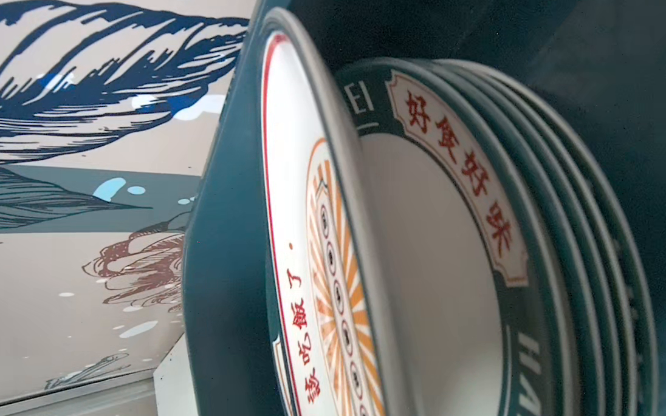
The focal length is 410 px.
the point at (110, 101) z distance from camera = 0.234 metres.
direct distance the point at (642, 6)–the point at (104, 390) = 0.887 metres.
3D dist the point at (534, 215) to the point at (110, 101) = 0.219 metres.
